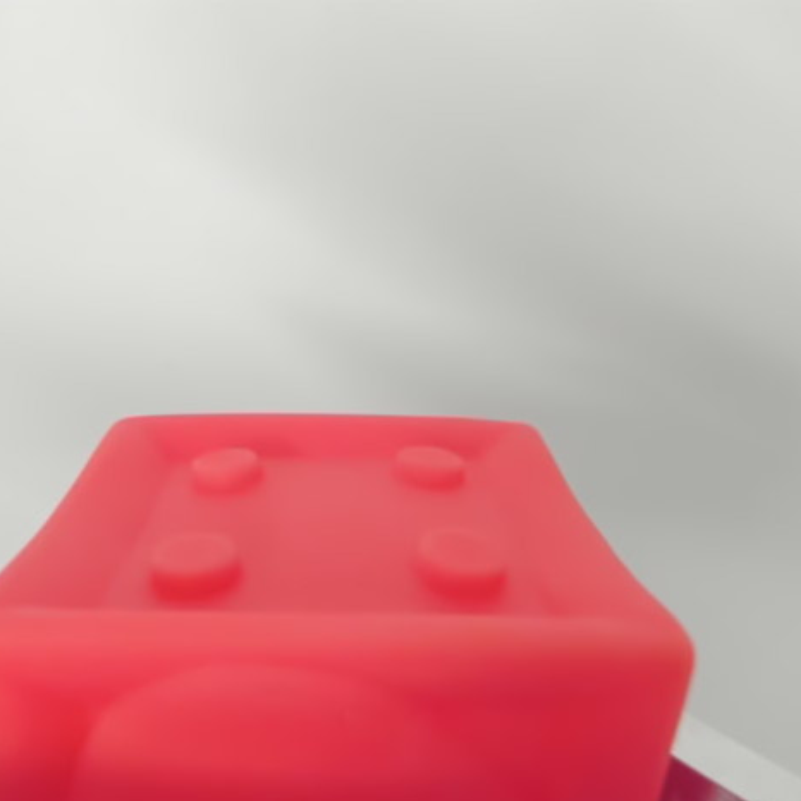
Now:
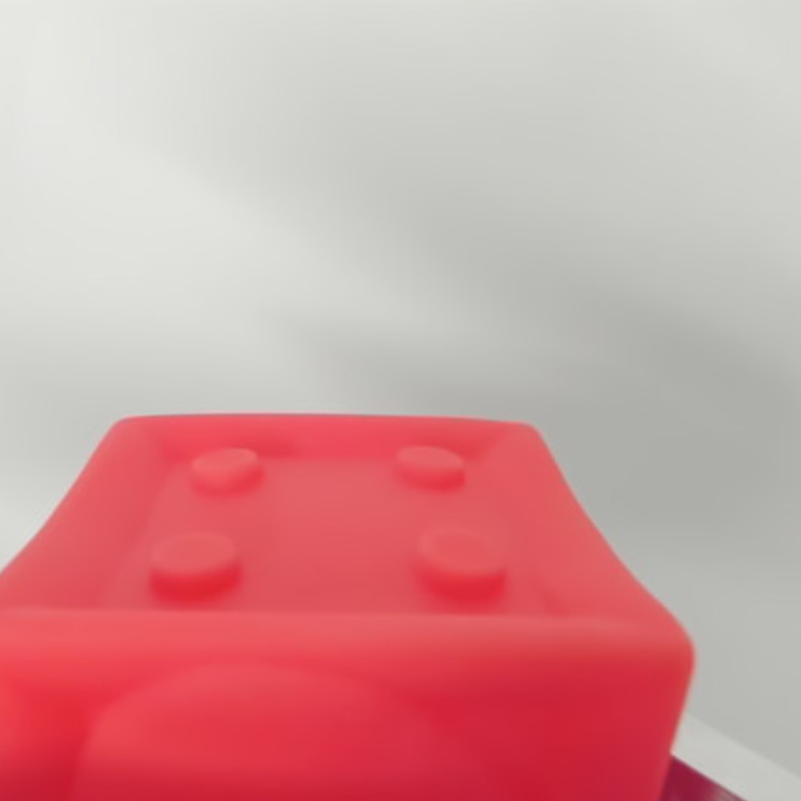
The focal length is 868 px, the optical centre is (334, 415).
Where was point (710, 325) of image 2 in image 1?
[478, 358]
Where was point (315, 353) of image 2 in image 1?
[102, 371]
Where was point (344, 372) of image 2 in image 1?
[131, 390]
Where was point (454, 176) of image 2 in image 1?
[230, 207]
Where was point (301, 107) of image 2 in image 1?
[80, 136]
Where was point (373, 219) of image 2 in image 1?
[154, 245]
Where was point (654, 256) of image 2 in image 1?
[422, 291]
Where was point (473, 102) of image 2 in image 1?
[244, 138]
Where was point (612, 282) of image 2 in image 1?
[384, 314]
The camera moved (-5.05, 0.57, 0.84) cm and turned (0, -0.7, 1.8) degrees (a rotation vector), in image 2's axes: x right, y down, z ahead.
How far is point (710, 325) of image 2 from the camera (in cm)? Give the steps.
Same point in image 1: (478, 358)
Lens distortion: small
Without the rotation = (478, 358) rotated by (0, 0.7, -1.8) degrees = (487, 353)
Shift in x = 487 - 710 = -223 px
Pixels from centre = 487 - 334 = 153 px
Depth = (focal length × move right - pixels from centre × move ahead) / shift = (868 × (-5.05) - 153 × 0.84) / (-223) = (-4383.4 - 128.52) / (-223) = -4511.92 / (-223) = 20.2 cm
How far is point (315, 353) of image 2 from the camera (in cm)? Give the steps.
Same point in image 1: (102, 371)
Lens distortion: small
Without the rotation = (102, 371) rotated by (0, 0.7, -1.8) degrees = (112, 378)
Shift in x = 112 - 315 = -203 px
Pixels from centre = 112 - 334 = -222 px
Depth = (focal length × move right - pixels from centre × move ahead) / shift = (868 × (-5.05) - (-222) × 0.84) / (-203) = (-4383.4 - (-186.48)) / (-203) = -4196.92 / (-203) = 20.7 cm
